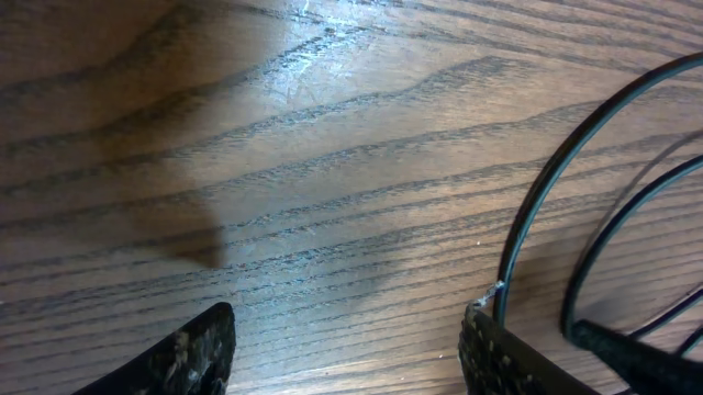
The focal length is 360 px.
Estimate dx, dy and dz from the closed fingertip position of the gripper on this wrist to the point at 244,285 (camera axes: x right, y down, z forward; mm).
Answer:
(-33, -6, 17)

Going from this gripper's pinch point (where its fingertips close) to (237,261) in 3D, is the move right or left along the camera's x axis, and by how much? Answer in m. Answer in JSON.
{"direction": "left", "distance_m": 0.034}

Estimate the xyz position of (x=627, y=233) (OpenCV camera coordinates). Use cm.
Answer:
(12.6, 1.6, 16.1)

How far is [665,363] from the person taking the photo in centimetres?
14.7

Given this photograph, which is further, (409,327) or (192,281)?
(409,327)

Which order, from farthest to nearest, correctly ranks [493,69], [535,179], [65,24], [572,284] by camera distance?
[572,284] → [535,179] → [493,69] → [65,24]

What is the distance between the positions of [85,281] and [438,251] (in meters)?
0.11

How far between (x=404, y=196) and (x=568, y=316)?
12.0 centimetres

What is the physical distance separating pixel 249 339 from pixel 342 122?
0.08 meters

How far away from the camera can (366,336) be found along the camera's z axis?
139 mm

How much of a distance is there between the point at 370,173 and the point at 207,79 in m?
0.05

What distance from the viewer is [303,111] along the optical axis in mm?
95

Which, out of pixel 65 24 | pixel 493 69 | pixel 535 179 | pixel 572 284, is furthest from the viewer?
pixel 572 284

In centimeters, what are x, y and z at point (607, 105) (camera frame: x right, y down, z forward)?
(9.1, -3.3, 12.5)

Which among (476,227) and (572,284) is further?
(572,284)

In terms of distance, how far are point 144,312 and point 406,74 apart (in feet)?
0.34

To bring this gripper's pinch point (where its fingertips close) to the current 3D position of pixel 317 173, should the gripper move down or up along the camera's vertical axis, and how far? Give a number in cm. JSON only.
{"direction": "up", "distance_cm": 4.1}

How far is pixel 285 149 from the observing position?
9.8 cm

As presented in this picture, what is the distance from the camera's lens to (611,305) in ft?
0.60

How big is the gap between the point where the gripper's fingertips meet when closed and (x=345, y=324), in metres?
0.04

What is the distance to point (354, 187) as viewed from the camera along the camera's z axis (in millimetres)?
109

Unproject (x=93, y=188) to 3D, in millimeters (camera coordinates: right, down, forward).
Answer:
(-64, -3, 88)

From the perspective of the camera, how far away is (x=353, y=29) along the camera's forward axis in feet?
0.30

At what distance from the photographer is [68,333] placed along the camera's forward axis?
0.10 metres

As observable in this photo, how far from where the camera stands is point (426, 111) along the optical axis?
0.348ft

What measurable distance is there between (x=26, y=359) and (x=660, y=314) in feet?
0.95

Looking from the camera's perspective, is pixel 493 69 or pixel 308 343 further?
pixel 308 343
